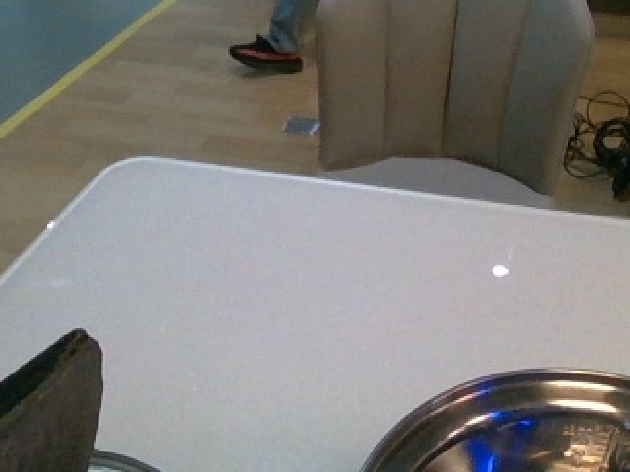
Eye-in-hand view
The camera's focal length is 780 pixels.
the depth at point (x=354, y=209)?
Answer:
about 31.7 inches
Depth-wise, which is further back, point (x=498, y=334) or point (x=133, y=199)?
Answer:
point (x=133, y=199)
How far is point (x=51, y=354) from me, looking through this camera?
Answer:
about 3.7 inches
